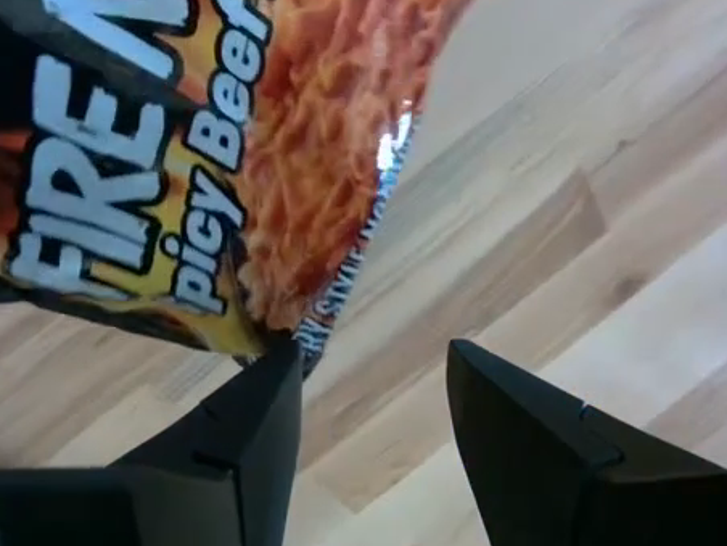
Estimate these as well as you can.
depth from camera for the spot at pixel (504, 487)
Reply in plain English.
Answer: 3 inches or so.
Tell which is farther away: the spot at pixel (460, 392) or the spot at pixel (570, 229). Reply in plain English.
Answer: The spot at pixel (570, 229).
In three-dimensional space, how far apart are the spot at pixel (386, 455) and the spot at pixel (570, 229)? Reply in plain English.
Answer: Roughly 6 inches.
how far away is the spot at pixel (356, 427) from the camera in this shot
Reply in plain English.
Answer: Around 10 inches.
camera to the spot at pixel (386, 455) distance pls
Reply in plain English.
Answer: Depth: 10 inches.
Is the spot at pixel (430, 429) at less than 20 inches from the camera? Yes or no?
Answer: Yes
